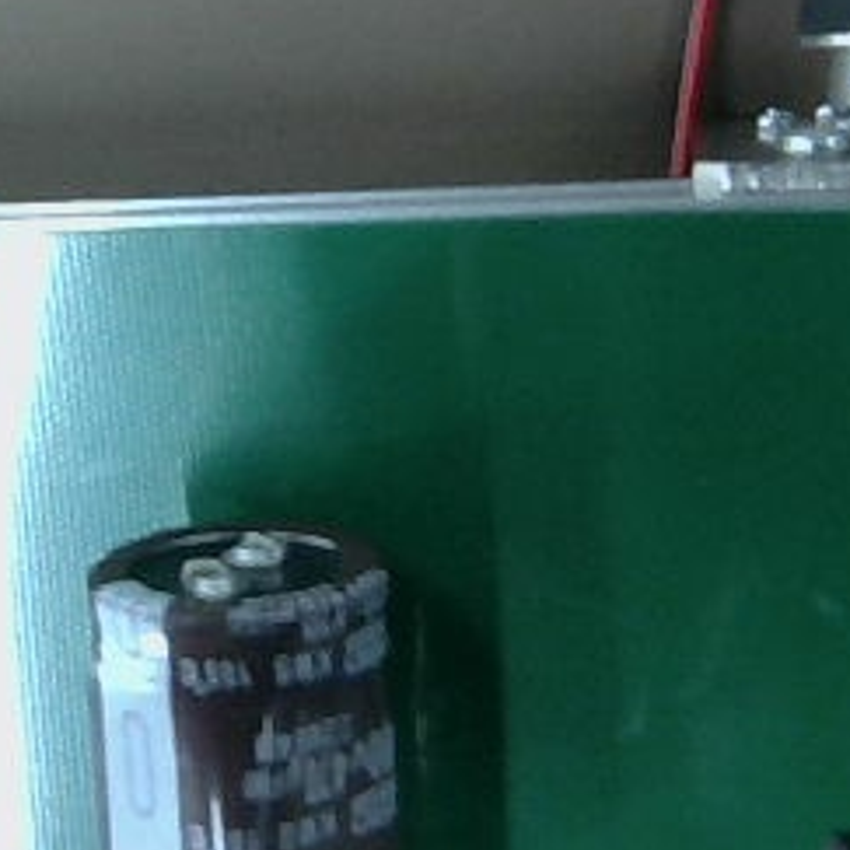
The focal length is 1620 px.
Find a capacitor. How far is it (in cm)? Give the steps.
Position in the image: (243, 638)
Endpoints: (109, 825), (396, 812)
Size in the image = sqrt((396 - 109)**2 + (825 - 812)**2) = 287 px
Physical size ~ 2.9 cm
Distance from the camera = focal length * physical size / size in the image = 1620 * 2.9 / 287 = 16.4 cm
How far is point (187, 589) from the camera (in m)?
0.158
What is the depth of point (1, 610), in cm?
19.0
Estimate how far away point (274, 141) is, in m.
0.240
